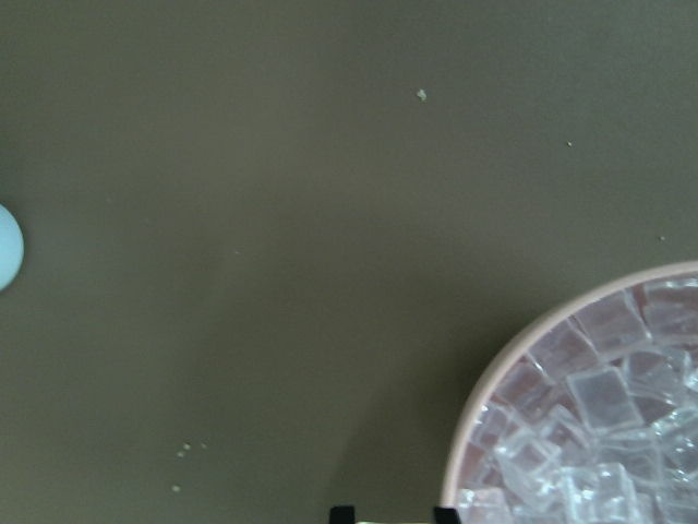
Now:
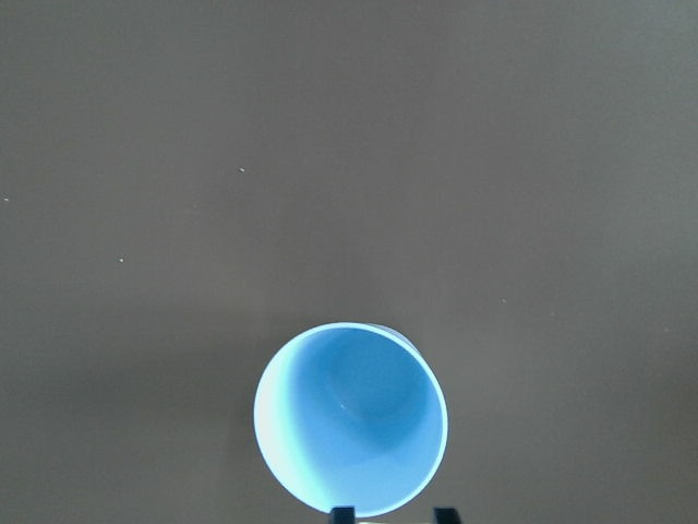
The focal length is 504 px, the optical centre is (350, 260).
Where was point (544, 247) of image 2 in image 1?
[155, 157]
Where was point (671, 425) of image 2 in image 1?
[226, 333]
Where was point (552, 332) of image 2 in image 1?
[146, 234]
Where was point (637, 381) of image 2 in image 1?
[206, 290]
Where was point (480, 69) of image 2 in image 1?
out of view
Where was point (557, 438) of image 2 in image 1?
[132, 329]
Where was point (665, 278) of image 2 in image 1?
[248, 205]
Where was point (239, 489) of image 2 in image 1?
out of view
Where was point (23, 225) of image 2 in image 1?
out of view
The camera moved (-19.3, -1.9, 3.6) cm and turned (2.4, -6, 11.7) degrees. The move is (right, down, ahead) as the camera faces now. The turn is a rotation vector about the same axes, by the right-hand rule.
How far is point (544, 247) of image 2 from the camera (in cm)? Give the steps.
Match in image 1: (155, 157)
Lens distortion: small
With the camera's turn undone = (155, 157) rotated by (-2.4, 6, -11.7) degrees = (200, 217)
Disparity in x = 200 - 544 = -344 px
Pixels from centre = 200 - 350 = -150 px
Depth = (focal length × move right - pixels from centre × move ahead) / disparity = (504 × (-19.3) - (-150) × 3.6) / (-344) = (-9727.2 - (-540)) / (-344) = -9187.2 / (-344) = 26.7 cm
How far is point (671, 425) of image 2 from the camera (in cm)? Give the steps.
Match in image 1: (226, 333)
Lens distortion: small
With the camera's turn undone = (226, 333) rotated by (-2.4, 6, -11.7) degrees = (299, 371)
Disparity in x = 299 - 671 = -372 px
Pixels from centre = 299 - 350 = -51 px
Depth = (focal length × move right - pixels from centre × move ahead) / disparity = (504 × (-19.3) - (-51) × 3.6) / (-372) = (-9727.2 - (-183.6)) / (-372) = -9543.6 / (-372) = 25.7 cm
